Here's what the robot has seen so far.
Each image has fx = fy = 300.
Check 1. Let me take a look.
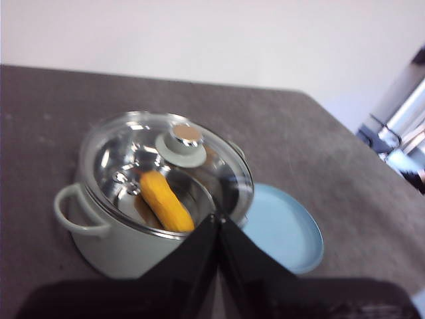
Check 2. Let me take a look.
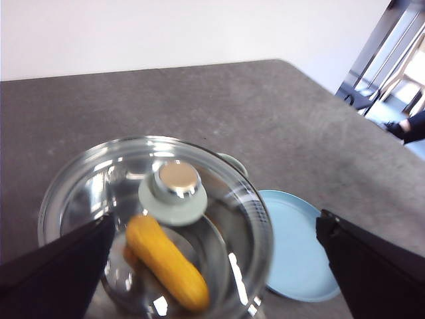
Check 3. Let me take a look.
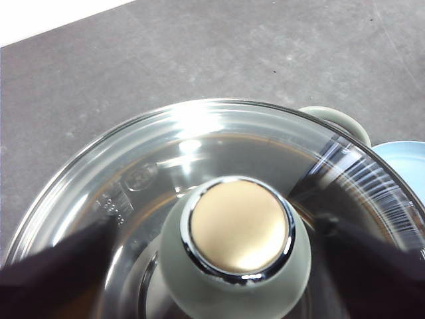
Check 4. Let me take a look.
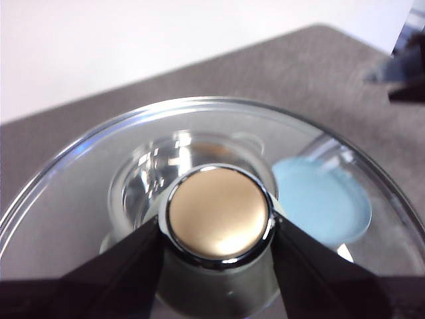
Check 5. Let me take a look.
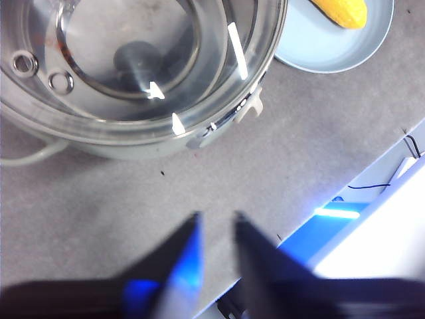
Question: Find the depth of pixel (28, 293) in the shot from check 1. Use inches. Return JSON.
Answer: {"result_in": 14.2}

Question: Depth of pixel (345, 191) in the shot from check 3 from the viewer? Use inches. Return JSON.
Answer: {"result_in": 7.8}

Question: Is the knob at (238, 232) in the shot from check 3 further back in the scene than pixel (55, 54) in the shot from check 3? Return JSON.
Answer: {"result": false}

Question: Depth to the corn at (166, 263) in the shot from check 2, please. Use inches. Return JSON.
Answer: {"result_in": 13.2}

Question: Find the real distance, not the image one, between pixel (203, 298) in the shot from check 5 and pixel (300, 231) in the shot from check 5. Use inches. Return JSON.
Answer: {"result_in": 5.9}

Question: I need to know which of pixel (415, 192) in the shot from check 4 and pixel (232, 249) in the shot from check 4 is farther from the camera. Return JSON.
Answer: {"result": "pixel (415, 192) in the shot from check 4"}

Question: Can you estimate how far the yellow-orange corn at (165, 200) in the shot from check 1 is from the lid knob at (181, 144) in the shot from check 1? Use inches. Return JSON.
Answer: {"result_in": 3.8}

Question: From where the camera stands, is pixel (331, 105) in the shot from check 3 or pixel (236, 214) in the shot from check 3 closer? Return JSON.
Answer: {"result": "pixel (236, 214) in the shot from check 3"}

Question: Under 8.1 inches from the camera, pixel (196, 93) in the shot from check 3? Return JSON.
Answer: {"result": false}

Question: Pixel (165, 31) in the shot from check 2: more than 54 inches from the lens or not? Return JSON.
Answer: {"result": false}

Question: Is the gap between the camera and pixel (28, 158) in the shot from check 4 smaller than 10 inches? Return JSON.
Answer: {"result": false}

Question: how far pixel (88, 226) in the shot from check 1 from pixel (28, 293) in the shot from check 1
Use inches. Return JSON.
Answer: {"result_in": 5.2}

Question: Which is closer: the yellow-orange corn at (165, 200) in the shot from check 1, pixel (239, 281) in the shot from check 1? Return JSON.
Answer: {"result": "pixel (239, 281) in the shot from check 1"}

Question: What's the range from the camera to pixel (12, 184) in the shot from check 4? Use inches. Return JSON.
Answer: {"result_in": 23.8}

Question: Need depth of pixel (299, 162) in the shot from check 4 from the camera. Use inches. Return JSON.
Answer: {"result_in": 24.5}

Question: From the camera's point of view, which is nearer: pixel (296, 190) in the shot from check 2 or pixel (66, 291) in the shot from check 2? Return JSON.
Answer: {"result": "pixel (66, 291) in the shot from check 2"}

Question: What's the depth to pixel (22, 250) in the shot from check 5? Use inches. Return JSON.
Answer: {"result_in": 12.4}

